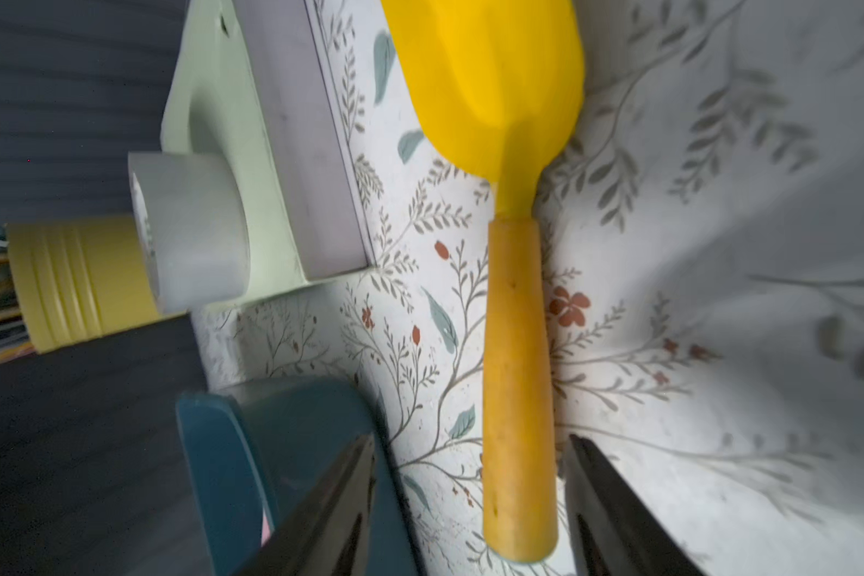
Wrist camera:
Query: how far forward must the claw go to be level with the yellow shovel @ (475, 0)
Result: roughly 74 millimeters
